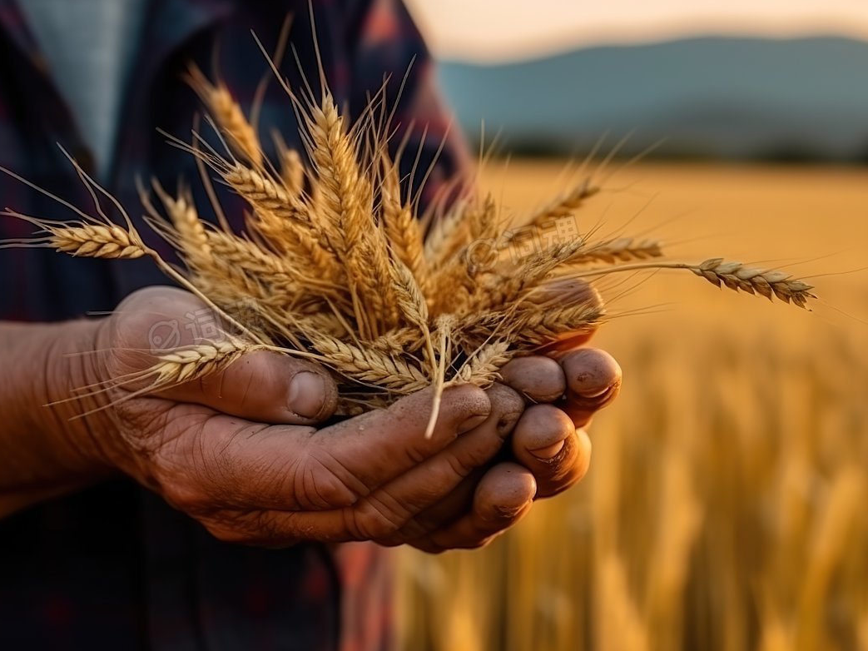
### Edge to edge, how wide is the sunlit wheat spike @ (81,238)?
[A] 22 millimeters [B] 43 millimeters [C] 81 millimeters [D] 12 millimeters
D

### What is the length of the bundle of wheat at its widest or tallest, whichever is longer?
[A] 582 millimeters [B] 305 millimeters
B

